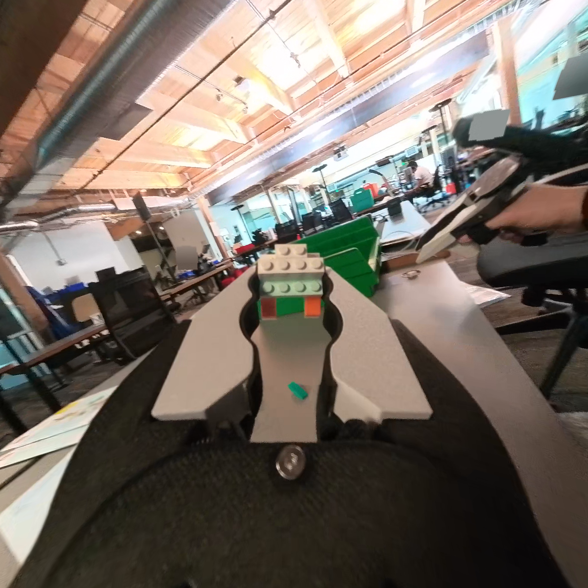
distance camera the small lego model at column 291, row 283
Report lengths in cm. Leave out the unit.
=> 12.6
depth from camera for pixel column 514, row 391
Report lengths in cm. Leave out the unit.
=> 18.0
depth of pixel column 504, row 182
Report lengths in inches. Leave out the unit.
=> 11.3
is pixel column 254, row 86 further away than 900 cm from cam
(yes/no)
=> No
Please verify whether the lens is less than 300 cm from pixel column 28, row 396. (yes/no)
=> No
